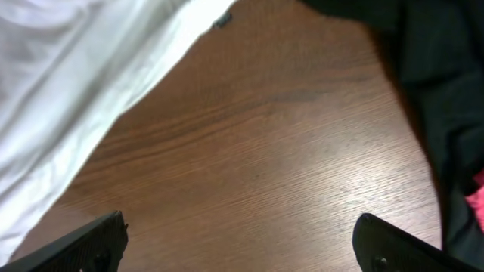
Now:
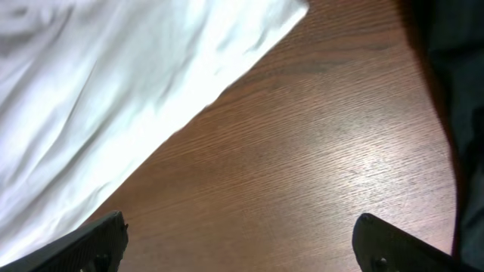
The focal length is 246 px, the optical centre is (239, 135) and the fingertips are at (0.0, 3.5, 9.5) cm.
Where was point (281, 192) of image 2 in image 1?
[277, 209]
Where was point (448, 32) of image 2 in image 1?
[416, 67]
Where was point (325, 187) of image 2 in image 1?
[317, 204]
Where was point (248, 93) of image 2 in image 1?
[246, 118]
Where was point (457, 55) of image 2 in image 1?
[426, 86]
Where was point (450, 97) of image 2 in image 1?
[423, 122]
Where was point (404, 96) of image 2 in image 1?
[384, 121]
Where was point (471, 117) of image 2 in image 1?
[445, 140]
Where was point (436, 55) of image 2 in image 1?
[408, 86]
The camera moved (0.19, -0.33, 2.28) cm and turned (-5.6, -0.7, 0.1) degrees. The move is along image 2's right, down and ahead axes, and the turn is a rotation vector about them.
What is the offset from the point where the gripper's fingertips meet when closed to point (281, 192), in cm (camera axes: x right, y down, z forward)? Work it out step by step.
Match in image 1: (277, 209)
Lens distortion: small
Corrected for the turn = (277, 209) rotated by (5.6, 0.7, -0.1) degrees = (279, 183)
Disparity in y = 183 - 192 = -9 px, too small to triangulate
Depth ~ 23.6 cm
Right of the camera = (x - centre x) * depth / focal length = (281 - 239) * 23.6 / 246 = 4.0 cm
Down from the camera = (y - centre y) * depth / focal length = (192 - 135) * 23.6 / 246 = 5.5 cm
Offset = (right, down, depth) - fingertips = (4.0, 5.5, 23.6) - (0.0, 3.5, 9.5) = (4.0, 2.0, 14.1) cm
Between the fingers? no
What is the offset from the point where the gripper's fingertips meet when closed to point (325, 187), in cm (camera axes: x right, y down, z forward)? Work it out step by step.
Match in image 1: (317, 204)
Lens distortion: small
Corrected for the turn = (317, 204) rotated by (5.6, 0.7, -0.1) degrees = (319, 179)
Disparity in y = 179 - 187 = -8 px, too small to triangulate
Depth ~ 23.7 cm
Right of the camera = (x - centre x) * depth / focal length = (325 - 239) * 23.7 / 246 = 8.3 cm
Down from the camera = (y - centre y) * depth / focal length = (187 - 135) * 23.7 / 246 = 5.0 cm
Offset = (right, down, depth) - fingertips = (8.3, 5.0, 23.7) - (0.0, 3.5, 9.5) = (8.3, 1.5, 14.2) cm
Between the fingers? no
